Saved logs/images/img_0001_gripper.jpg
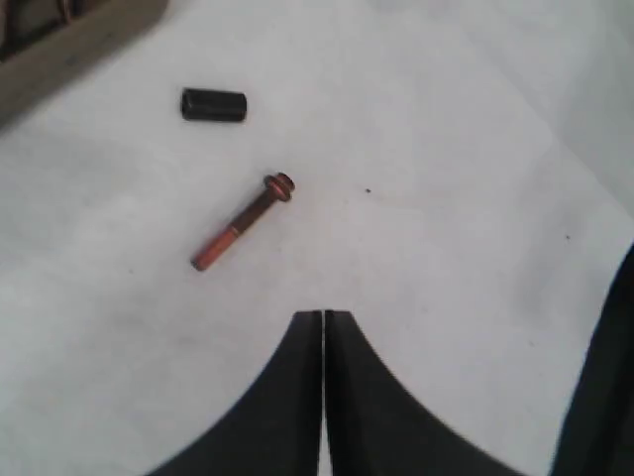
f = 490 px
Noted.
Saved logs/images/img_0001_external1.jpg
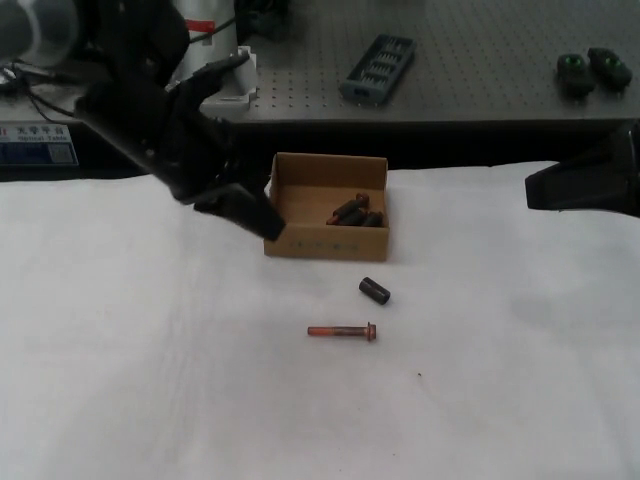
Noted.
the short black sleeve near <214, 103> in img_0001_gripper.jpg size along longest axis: 3.9 centimetres.
